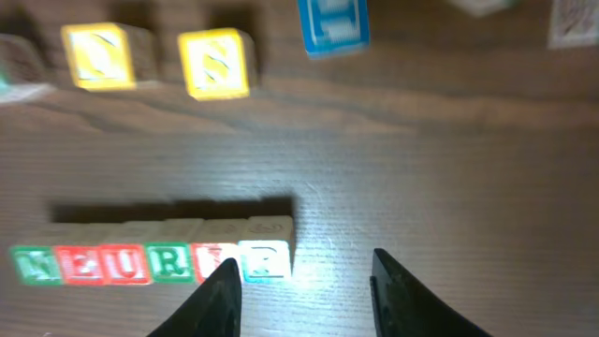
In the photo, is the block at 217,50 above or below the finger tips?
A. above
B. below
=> A
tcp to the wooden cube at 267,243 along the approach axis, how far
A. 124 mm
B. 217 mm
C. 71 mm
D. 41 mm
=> C
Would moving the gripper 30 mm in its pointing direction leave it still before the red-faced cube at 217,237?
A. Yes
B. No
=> A
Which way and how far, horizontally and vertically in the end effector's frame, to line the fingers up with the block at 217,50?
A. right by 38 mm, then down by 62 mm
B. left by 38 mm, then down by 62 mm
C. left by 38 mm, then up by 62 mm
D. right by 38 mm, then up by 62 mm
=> C
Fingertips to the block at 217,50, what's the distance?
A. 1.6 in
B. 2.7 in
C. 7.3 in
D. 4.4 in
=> D
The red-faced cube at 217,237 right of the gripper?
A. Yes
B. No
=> B
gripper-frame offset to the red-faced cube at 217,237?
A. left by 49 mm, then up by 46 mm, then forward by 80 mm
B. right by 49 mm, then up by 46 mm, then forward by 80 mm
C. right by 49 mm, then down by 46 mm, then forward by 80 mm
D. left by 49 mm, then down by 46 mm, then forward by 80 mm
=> D
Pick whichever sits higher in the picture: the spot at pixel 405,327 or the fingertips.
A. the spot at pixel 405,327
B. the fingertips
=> B
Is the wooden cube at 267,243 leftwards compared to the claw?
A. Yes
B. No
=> A
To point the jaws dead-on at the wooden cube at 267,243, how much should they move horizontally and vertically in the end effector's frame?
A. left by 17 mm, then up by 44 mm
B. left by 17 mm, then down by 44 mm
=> B
